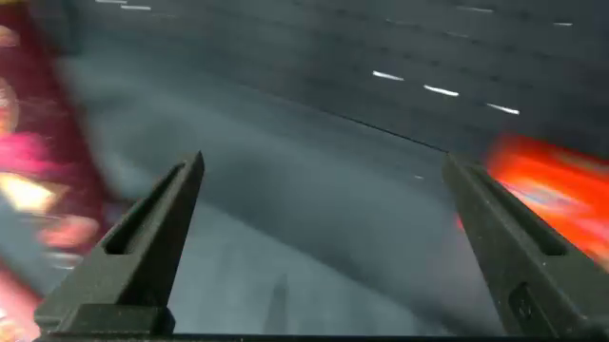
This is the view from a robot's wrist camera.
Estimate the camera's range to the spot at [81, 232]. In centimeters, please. Around 23.5 cm
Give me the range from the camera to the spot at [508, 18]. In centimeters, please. Around 31.9 cm
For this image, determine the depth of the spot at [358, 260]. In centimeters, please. Around 30.3 cm
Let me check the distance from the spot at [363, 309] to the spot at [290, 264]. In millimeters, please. Around 75 mm
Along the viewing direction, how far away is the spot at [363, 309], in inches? Around 10.4 in
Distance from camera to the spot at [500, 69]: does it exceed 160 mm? Yes
